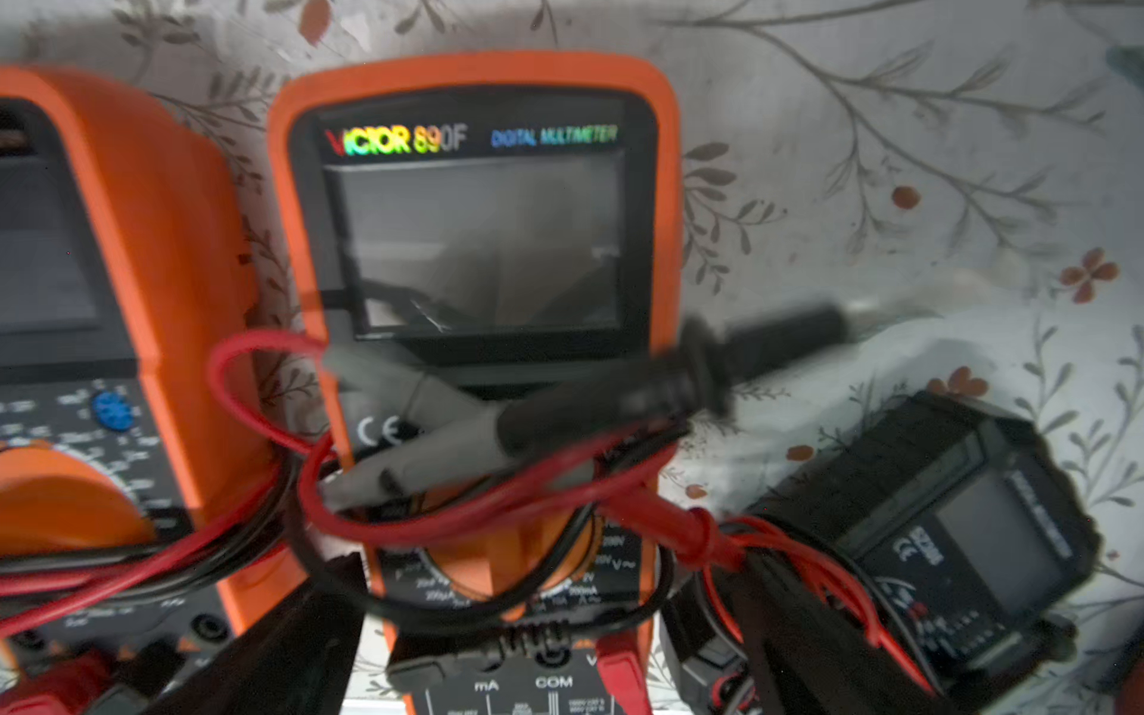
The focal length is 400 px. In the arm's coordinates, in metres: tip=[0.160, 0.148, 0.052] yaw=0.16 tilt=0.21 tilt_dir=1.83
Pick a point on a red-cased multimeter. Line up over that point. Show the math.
Red-cased multimeter: at (478, 185)
Spot straight below the gripper: (558, 566)
Error right in the image ≈ -0.016 m
Error up in the image ≈ 0.083 m
Image right, in the arm's axes = (cos(yaw), sin(yaw)) = (cos(0.16), sin(0.16)) = (0.987, 0.159)
Image up, in the arm's axes = (-sin(yaw), cos(yaw)) = (-0.159, 0.987)
Move = error right * image right + error up * image up = -0.016 * (0.987, 0.159) + 0.083 * (-0.159, 0.987) = (-0.029, 0.079) m
Goal = tip + move = (0.160, 0.148) + (-0.029, 0.079) = (0.131, 0.227) m
Length of the move = sqrt((-0.029)^2 + 0.079^2) = 0.084 m
Already lined up (within 0.02 m)? 0.084 >= 0.02, so no
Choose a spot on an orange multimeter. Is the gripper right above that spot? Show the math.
Orange multimeter: at (128, 286)
Spot straight below the gripper: (558, 566)
Error right in the image ≈ -0.095 m
Error up in the image ≈ 0.063 m
Image right, in the arm's axes = (cos(yaw), sin(yaw)) = (cos(0.16), sin(0.16)) = (0.987, 0.159)
Image up, in the arm's axes = (-sin(yaw), cos(yaw)) = (-0.159, 0.987)
Move = error right * image right + error up * image up = -0.095 * (0.987, 0.159) + 0.063 * (-0.159, 0.987) = (-0.104, 0.047) m
Goal = tip + move = (0.160, 0.148) + (-0.104, 0.047) = (0.056, 0.195) m
Length of the move = sqrt((-0.104)^2 + 0.047^2) = 0.114 m
Lined up (within 0.02 m)? 0.114 >= 0.02, so no
